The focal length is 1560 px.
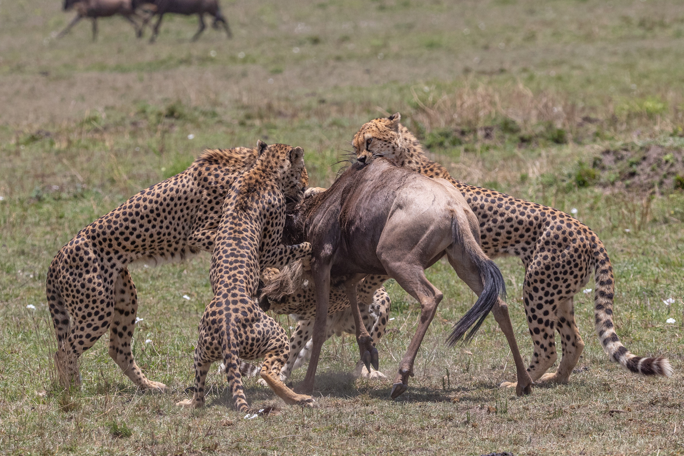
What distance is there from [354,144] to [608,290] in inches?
127

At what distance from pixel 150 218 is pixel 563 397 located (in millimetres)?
3455

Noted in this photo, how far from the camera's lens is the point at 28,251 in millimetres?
17609

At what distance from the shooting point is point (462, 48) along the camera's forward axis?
4259cm

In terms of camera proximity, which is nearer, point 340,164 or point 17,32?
point 340,164

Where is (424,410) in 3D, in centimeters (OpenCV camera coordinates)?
(53, 117, 1004)

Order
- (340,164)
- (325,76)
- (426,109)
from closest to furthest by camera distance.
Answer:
(340,164) → (426,109) → (325,76)

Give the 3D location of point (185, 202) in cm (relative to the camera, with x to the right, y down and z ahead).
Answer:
(-122, -20, 1216)

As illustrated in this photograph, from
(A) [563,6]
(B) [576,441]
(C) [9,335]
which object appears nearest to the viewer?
(B) [576,441]

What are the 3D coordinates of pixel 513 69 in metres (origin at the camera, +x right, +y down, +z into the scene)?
(4.02, -3.72, 36.53)

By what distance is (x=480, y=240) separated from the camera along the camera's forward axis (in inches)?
464

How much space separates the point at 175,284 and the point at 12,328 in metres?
2.82

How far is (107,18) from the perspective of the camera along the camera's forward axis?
62625mm

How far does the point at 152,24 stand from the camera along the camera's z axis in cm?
6059

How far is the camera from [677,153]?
2002 cm

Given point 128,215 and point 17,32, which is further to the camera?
point 17,32

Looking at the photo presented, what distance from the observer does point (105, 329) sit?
11391mm

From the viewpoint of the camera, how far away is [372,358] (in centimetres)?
1127

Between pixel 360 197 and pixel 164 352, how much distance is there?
2.25 metres

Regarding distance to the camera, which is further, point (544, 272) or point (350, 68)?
point (350, 68)

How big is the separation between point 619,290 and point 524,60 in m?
25.0

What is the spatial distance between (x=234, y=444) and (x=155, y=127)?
19177 millimetres

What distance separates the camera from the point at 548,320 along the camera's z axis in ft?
37.9
